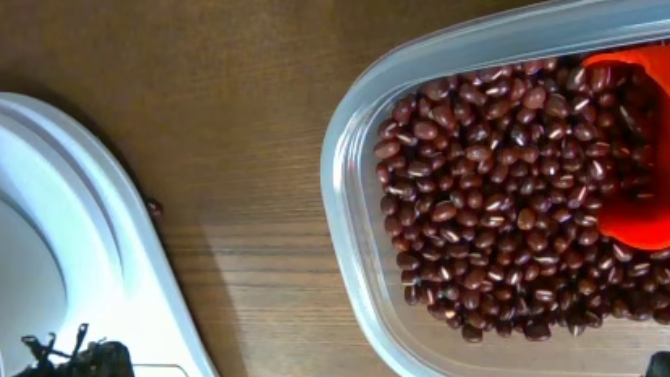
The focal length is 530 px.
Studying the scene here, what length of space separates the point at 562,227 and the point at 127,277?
0.219 metres

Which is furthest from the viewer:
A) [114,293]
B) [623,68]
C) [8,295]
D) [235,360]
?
[235,360]

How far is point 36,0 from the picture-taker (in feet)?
0.897

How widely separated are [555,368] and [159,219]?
0.705 ft

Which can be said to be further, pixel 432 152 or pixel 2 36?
pixel 2 36

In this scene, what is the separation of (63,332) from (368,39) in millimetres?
219

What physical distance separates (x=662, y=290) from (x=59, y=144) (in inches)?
10.51

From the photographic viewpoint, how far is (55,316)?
27.2 cm

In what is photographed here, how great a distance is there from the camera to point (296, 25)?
222mm

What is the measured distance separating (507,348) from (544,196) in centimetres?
5.3

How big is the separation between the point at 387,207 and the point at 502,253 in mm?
41

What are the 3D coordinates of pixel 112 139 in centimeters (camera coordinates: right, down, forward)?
(-11.5, -2.5, 28.7)

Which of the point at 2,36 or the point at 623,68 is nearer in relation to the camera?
the point at 623,68

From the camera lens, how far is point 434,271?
0.173 metres

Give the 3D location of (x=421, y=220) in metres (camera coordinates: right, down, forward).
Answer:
(0.029, 0.011, 0.172)

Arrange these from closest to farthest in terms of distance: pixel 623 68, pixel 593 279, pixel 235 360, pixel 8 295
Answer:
pixel 623 68 < pixel 593 279 < pixel 8 295 < pixel 235 360

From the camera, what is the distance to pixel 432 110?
0.512 feet

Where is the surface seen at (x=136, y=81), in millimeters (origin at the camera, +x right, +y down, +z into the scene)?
(-95, -52, 267)

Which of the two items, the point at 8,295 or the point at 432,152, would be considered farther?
the point at 8,295

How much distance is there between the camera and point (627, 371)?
0.155m

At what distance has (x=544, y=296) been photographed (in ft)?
0.547

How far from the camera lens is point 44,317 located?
0.862ft

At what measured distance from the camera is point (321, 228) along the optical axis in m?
0.255
